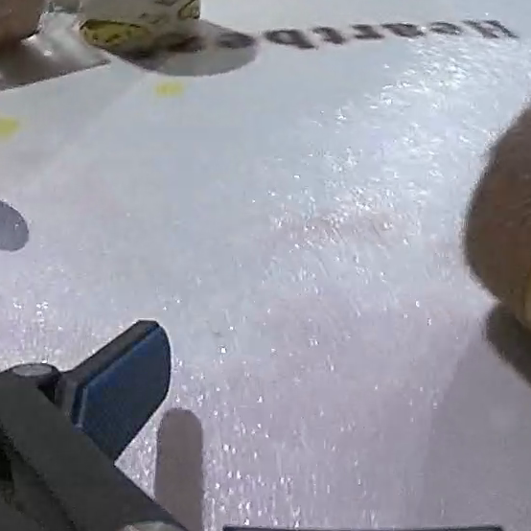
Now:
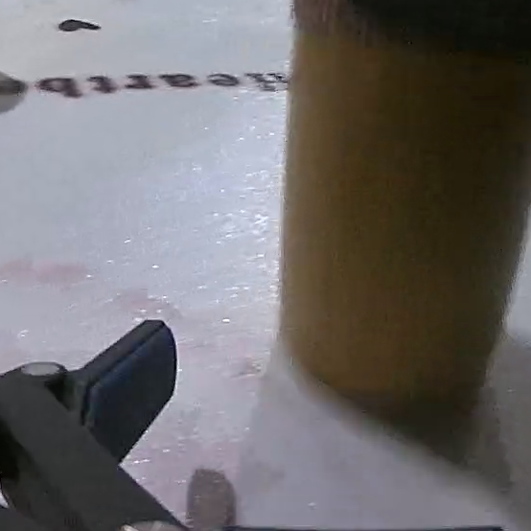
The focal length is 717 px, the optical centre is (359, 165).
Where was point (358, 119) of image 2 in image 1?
moved
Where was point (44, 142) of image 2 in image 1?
[295, 95]
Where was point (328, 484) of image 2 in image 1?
out of view
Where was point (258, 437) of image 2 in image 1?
out of view
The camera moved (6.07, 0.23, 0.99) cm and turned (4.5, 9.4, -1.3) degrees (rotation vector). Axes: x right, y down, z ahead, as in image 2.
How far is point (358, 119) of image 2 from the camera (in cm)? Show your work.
In image 1: it moved, so can't triangulate
Depth by eye ≈ 16.0 cm
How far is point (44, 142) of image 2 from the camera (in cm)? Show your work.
In image 1: (295, 95)
Lens distortion: too large to triangulate
Depth by eye ≈ 29.2 cm
